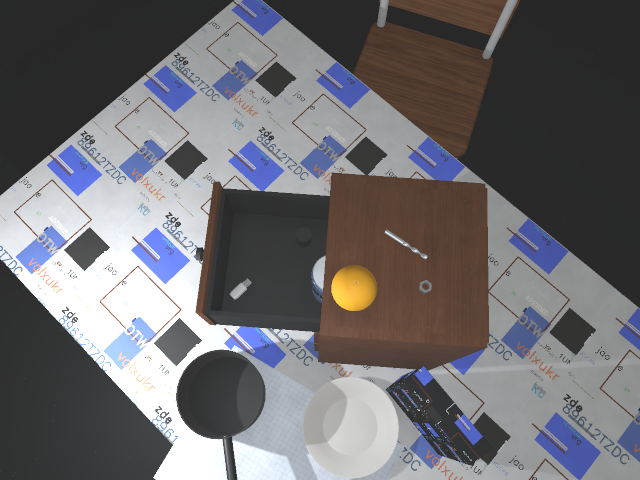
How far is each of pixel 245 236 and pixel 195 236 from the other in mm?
410

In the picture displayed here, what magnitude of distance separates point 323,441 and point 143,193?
818 millimetres

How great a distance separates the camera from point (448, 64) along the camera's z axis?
1.944 meters

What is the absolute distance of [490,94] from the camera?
2.434 metres

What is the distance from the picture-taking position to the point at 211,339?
146.3 cm

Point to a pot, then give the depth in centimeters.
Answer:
(221,398), 141.6 centimeters

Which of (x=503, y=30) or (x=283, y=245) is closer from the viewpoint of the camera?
(x=283, y=245)

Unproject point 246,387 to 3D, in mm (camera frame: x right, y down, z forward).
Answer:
(-184, 369, 1424)

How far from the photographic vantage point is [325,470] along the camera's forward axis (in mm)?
1351

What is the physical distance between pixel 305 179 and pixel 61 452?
132.7cm

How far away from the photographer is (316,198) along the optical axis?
1079mm

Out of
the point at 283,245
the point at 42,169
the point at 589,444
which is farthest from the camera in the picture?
the point at 42,169

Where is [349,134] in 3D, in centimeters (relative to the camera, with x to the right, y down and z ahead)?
(8.5, -30.4, 163.7)

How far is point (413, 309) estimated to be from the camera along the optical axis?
0.971 metres

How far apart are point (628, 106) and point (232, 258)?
2044mm

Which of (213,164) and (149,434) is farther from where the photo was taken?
(149,434)

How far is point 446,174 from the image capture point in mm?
1603

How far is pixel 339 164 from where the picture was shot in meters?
1.610
